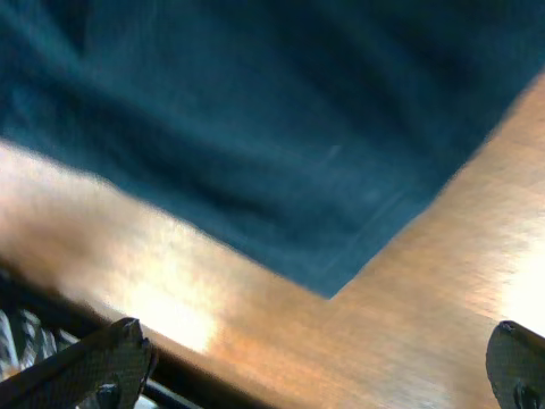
Tell me the horizontal and vertical moves to align the end effector with the darker grey-green cloth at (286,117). In centimetres, please. Tell me briefly.
It needs 1.4 cm to the left and 3.6 cm up.
how far do the fingers have to go forward to get to the darker grey-green cloth
In centimetres, please. Tell me briefly.
Still 9.9 cm.
